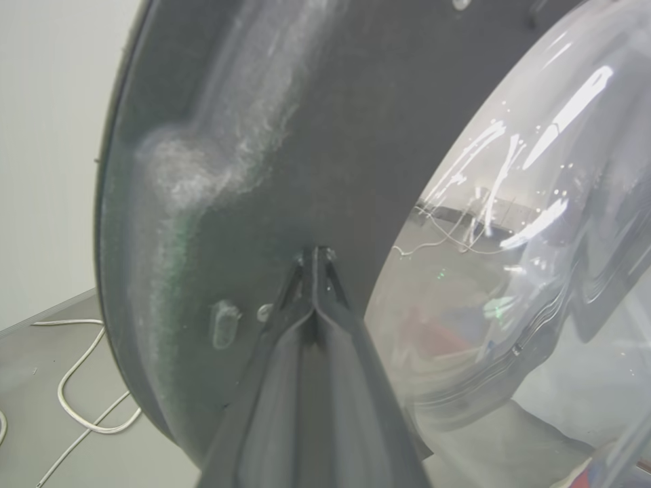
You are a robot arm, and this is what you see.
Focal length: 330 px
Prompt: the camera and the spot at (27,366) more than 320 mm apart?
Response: yes

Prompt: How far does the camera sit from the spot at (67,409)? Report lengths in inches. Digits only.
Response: 24.3

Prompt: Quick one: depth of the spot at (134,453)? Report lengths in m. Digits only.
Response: 0.564

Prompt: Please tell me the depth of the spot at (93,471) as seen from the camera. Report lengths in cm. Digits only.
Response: 53.8

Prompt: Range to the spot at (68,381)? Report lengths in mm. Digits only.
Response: 669

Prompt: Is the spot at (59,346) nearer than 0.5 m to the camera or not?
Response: no

